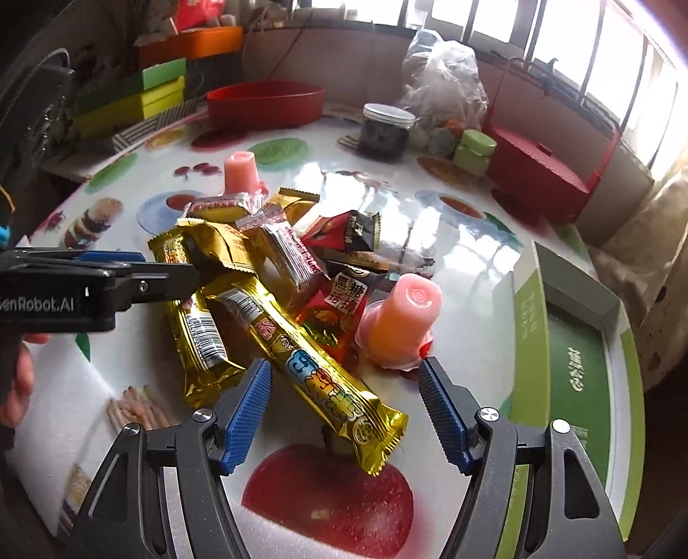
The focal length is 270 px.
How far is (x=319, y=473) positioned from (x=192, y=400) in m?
0.072

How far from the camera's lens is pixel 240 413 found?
0.251 feet

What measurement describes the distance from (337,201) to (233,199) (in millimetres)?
94

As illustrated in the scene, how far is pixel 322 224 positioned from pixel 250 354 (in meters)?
0.106

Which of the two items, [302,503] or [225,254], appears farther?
[225,254]

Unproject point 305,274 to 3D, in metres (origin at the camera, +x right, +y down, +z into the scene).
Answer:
(-0.022, -0.010, 0.149)

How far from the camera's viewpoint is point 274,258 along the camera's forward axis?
15.2cm

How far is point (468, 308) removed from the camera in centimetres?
17.6

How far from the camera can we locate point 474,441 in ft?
0.208

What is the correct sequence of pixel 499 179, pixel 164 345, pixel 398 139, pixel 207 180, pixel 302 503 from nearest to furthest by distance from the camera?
1. pixel 302 503
2. pixel 164 345
3. pixel 207 180
4. pixel 398 139
5. pixel 499 179

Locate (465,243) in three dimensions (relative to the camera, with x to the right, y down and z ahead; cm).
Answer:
(11.2, -4.5, 22.2)

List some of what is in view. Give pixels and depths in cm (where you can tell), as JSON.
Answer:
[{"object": "red basket", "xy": [538, 172], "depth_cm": 27.0}, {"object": "dark jar", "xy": [385, 131], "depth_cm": 29.2}, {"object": "open green box", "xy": [576, 366]}, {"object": "clear plastic bag", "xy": [443, 73]}]

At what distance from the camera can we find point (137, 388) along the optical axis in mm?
112

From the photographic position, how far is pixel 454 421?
0.072 meters

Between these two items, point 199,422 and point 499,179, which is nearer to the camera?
point 199,422

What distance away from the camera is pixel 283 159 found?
0.908 feet

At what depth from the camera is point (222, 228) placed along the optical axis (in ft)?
0.505

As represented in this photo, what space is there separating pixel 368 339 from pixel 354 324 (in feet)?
0.038
